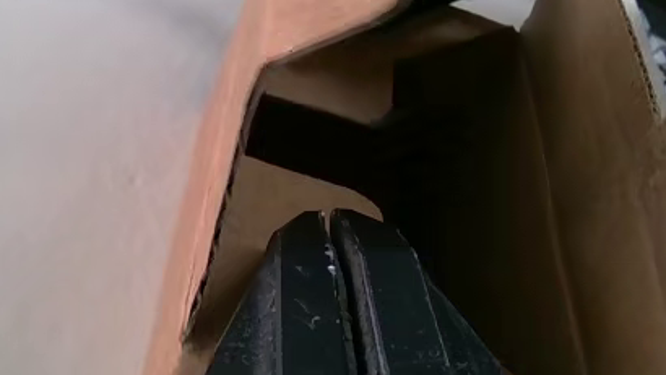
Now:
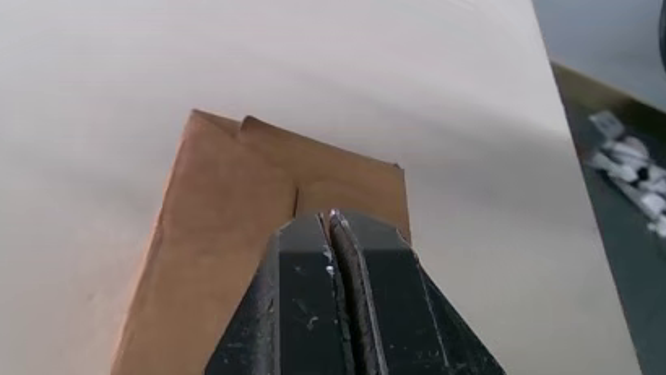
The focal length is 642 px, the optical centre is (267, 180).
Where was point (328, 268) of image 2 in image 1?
on the gripper
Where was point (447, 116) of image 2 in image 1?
out of view
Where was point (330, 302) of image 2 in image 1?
on the gripper
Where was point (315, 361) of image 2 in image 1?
on the gripper
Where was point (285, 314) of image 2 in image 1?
on the gripper
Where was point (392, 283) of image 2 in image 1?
on the gripper
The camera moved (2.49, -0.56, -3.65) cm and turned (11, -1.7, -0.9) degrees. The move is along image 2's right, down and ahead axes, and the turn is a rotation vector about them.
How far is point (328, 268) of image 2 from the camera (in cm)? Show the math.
In image 1: it moves with the camera, so can't triangulate
Depth ≈ 7.4 cm
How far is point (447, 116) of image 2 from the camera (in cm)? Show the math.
In image 1: out of view, so can't triangulate
Depth ≈ 35.1 cm
